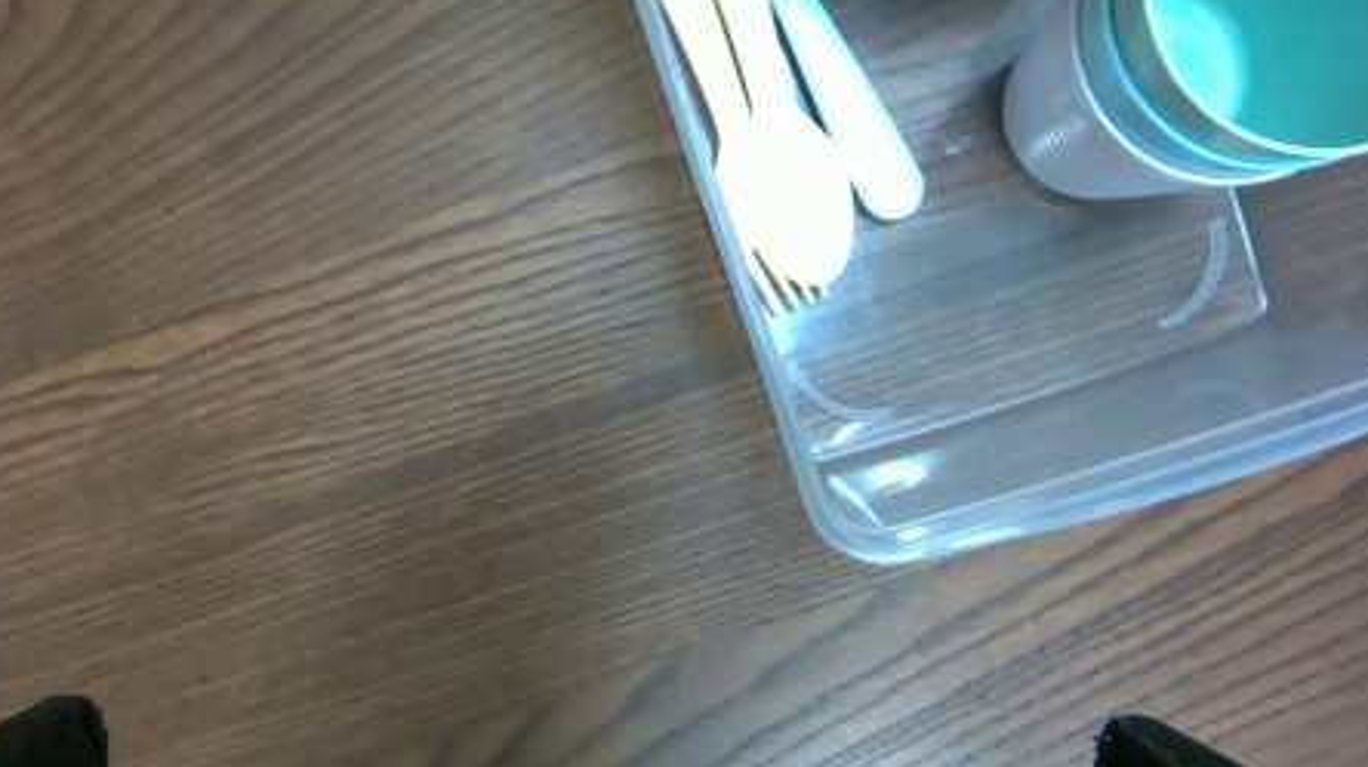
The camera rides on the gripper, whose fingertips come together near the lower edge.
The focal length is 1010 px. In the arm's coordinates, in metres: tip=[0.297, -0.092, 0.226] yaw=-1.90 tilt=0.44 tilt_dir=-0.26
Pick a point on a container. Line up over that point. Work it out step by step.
Container: at (1064, 358)
Where the gripper would land: (625, 485)
Error right in the image ≈ 0.142 m
Error up in the image ≈ 0.043 m
Image right, in the arm's axes = (cos(yaw), sin(yaw)) = (cos(-1.90), sin(-1.90)) = (-0.323, -0.946)
Image up, in the arm's axes = (-sin(yaw), cos(yaw)) = (0.946, -0.323)
Move = error right × image right + error up × image up = 0.142 × (-0.323, -0.946) + 0.043 × (0.946, -0.323) = (-0.005, -0.148) m
Target = tip + move = (0.297, -0.092) + (-0.005, -0.148) = (0.292, -0.240) m
Length of the move = √((-0.005)² + (-0.148)²) = 0.148 m
Lined up to begin with (within 0.02 m)? 0.148 ≥ 0.02, so no
